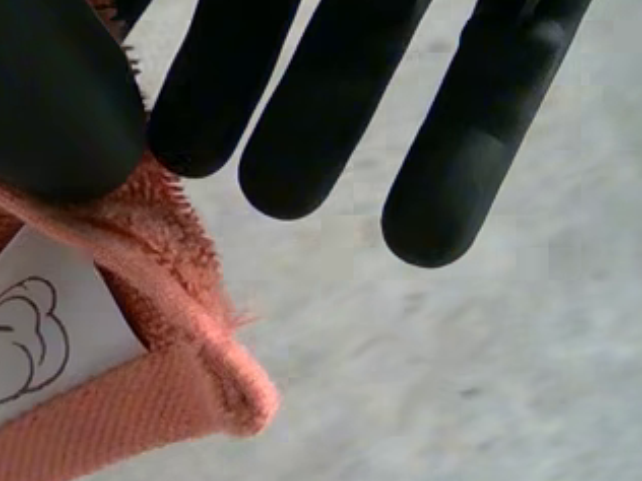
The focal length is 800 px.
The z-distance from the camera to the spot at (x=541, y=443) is 77.7 centimetres.
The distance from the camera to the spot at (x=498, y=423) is 75.1 centimetres.
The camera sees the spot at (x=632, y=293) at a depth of 86.7 centimetres.
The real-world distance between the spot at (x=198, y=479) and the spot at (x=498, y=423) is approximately 29.9 centimetres.
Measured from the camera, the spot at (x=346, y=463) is 65.6 centimetres away.
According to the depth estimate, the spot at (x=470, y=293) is 74.9 centimetres from the camera.
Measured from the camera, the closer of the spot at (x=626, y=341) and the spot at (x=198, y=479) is the spot at (x=198, y=479).
